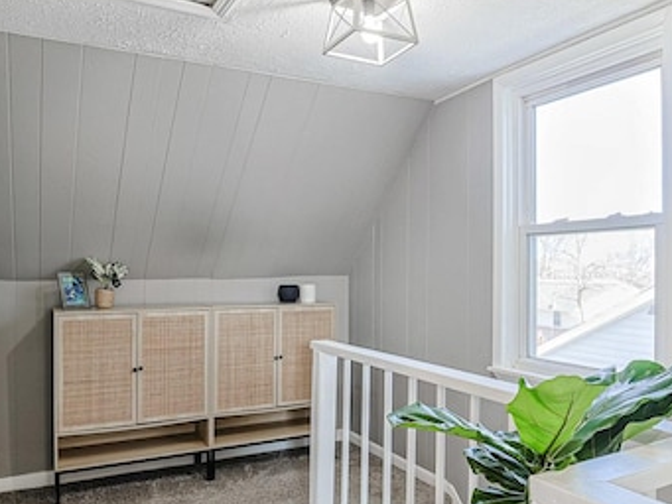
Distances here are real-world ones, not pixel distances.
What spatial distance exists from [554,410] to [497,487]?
27cm

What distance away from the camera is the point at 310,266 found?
13.6 ft

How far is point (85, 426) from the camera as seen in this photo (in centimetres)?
328

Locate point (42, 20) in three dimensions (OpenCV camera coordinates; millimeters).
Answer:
(-1127, -887, 2470)

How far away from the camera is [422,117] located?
3526mm

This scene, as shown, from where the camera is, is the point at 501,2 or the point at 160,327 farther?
the point at 160,327

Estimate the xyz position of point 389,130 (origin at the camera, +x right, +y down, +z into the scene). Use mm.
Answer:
(310, -687, 3526)

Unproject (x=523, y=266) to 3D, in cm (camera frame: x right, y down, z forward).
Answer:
(91, 7, 293)

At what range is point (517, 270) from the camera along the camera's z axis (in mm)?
2940

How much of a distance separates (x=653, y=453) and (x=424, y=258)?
2513 millimetres

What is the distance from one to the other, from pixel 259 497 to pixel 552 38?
2.63 m

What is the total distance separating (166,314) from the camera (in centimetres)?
346

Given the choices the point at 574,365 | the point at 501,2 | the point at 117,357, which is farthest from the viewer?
the point at 117,357

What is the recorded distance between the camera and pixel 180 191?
11.2ft

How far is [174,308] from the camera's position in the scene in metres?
3.53

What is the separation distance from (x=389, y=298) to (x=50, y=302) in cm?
198

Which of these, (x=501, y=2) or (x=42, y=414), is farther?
(x=42, y=414)

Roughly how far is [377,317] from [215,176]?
4.50 feet

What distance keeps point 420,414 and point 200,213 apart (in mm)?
2588

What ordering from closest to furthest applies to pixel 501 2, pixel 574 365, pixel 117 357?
1. pixel 501 2
2. pixel 574 365
3. pixel 117 357

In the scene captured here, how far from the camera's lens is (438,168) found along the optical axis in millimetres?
3433

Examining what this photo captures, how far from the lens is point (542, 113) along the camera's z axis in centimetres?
291
